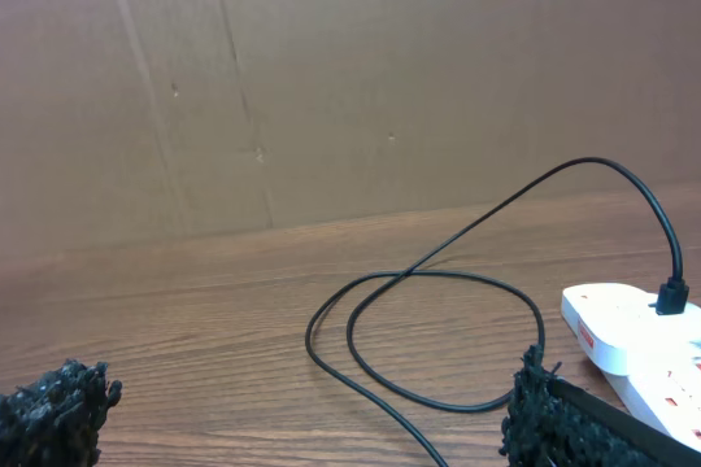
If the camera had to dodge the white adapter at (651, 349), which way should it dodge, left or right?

left

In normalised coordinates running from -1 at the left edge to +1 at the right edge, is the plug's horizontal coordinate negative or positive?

positive

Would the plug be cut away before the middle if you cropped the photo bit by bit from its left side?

no

